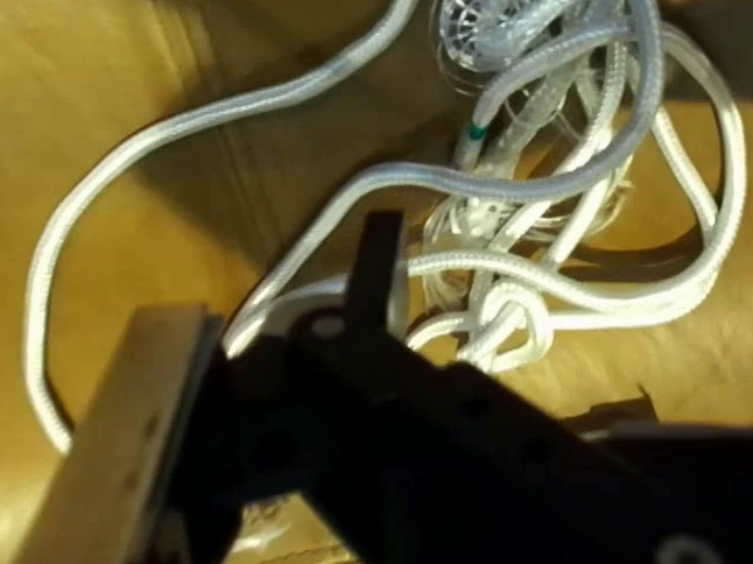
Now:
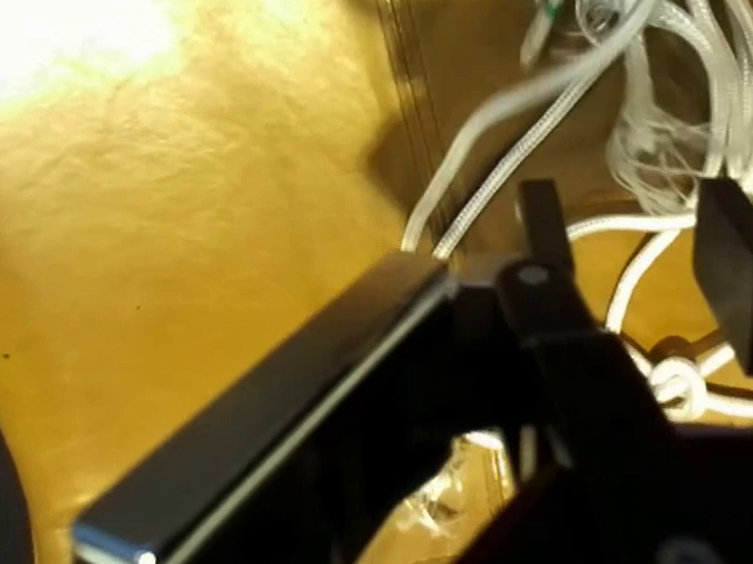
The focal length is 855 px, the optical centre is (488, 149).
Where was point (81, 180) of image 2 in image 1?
out of view
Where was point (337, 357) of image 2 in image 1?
on the gripper
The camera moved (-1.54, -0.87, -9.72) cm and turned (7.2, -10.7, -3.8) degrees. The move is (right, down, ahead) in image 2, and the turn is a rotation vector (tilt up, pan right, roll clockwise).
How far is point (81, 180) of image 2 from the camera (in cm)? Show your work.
In image 1: out of view, so can't triangulate
Estimated depth ~ 34.6 cm
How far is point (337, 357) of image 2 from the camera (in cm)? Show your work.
In image 1: it moves with the camera, so can't triangulate
Estimated depth ~ 10.7 cm
